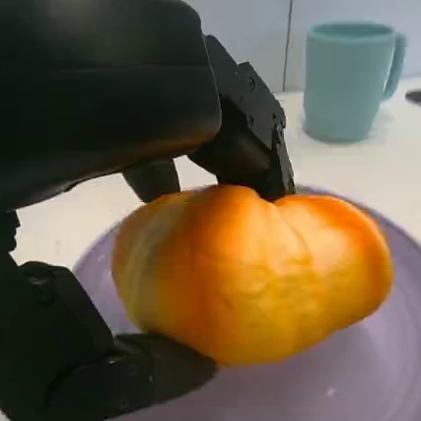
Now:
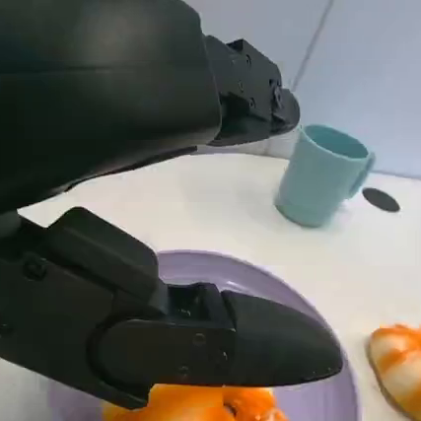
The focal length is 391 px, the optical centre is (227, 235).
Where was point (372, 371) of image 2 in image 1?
out of view
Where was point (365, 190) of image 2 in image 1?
[408, 94]
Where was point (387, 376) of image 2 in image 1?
out of view
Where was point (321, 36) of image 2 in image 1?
out of view
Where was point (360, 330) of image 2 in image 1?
out of view
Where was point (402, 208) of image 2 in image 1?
out of view
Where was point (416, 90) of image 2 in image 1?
out of view
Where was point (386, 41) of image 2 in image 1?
out of view
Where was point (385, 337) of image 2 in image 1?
out of view
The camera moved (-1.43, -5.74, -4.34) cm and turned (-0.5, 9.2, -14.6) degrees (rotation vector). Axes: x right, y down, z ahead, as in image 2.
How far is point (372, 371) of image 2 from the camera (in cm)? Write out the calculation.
In image 1: out of view, so can't triangulate
Depth ≈ 30.1 cm
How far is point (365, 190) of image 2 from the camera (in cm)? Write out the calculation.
In image 1: (408, 94)
Lens distortion: small
Without the rotation = (408, 94) rotated by (0.5, -9.2, 14.6) degrees = (365, 139)
Parallax in y = 139 − 190 = -51 px
Pixels from centre = 139 − 235 = -96 px
Depth = (focal length × move down − pixels from centre × move ahead) / parallax = (391 × (-5.74) − (-96) × (-4.34)) / (-51) = (-2244.34 − 416.64) / (-51) = -2660.98 / (-51) = 52.2 cm
